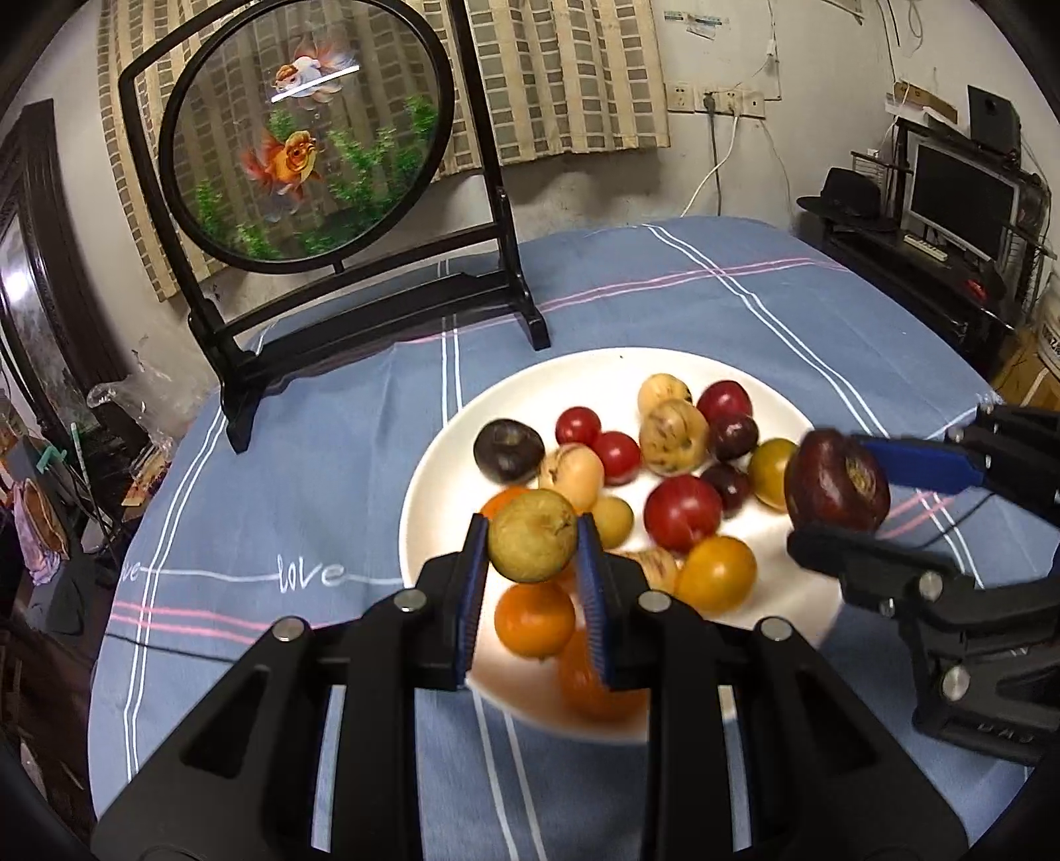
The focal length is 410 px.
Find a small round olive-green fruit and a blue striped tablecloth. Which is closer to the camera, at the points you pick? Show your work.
Small round olive-green fruit: pixel (532, 535), depth ≈ 10.5 cm
Blue striped tablecloth: pixel (332, 424), depth ≈ 34.1 cm
Compare the depths: 10.5 < 34.1
Closer to the camera: small round olive-green fruit
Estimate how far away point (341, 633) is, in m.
0.069
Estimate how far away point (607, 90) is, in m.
0.674
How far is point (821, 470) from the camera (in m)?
0.096
